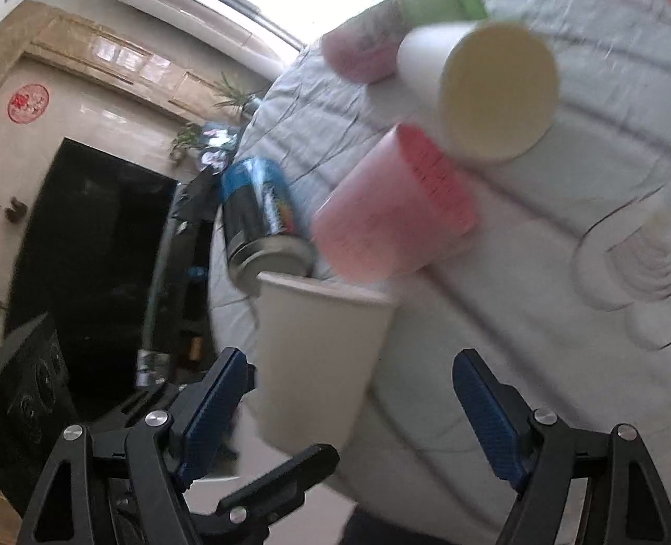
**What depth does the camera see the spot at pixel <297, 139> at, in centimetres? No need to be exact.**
roughly 31 centimetres

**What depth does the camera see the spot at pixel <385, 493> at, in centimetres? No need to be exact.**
roughly 15 centimetres

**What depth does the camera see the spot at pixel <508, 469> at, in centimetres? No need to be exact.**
roughly 6 centimetres

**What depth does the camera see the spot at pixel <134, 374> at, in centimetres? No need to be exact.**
roughly 136 centimetres

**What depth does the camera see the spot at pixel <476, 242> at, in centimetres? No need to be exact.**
roughly 15 centimetres

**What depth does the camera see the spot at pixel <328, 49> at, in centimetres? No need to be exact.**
roughly 22 centimetres

